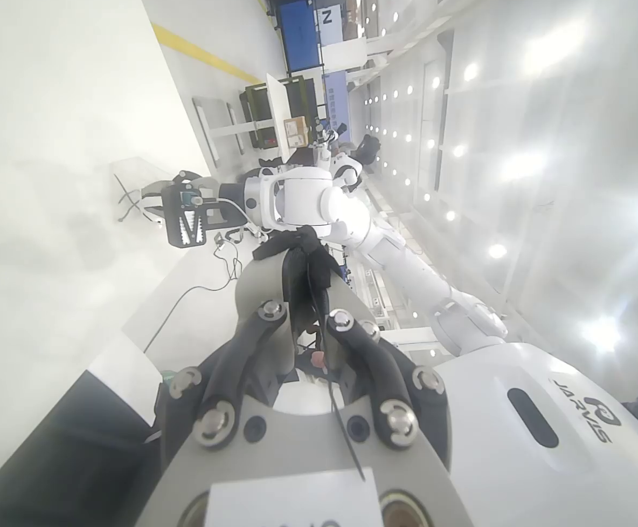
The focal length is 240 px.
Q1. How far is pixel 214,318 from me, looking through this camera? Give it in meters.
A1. Roughly 1.741 m.

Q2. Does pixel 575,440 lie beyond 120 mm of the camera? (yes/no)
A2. yes

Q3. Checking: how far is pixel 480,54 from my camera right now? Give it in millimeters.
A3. Estimated at 3803 mm.

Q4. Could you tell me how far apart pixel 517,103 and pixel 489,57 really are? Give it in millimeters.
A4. I'd say 943 mm.

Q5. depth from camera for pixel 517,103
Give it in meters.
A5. That's 3.436 m.

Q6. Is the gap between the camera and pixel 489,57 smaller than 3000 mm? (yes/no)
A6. no

